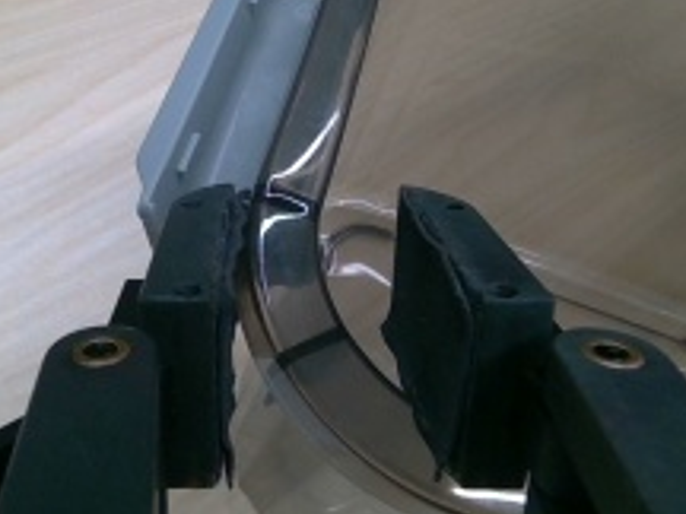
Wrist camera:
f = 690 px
The estimated depth of the spot at pixel (217, 214) from the camera is 9 centimeters.
The spot at pixel (144, 87) is more remote from the camera than the spot at pixel (579, 433) by 20 centimeters.
The spot at pixel (624, 84) sits 22 centimeters from the camera.
Of the two, the spot at pixel (316, 312) and the spot at pixel (671, 239), the one nearest the camera is the spot at pixel (316, 312).
From where the picture was taken, the spot at pixel (106, 14) is about 28 centimeters away.
The segment joining the spot at pixel (316, 312) and the spot at pixel (579, 433) has a length of 4 centimeters.
